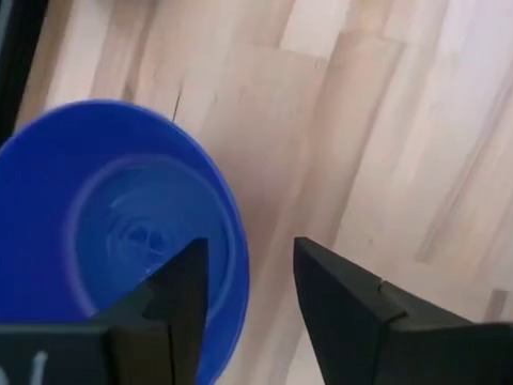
In 3D, how far are the fingertips from the round dark blue mini bowl at [107, 242]?
A: 81 mm
B: 337 mm
C: 688 mm
D: 165 mm
A: 81 mm
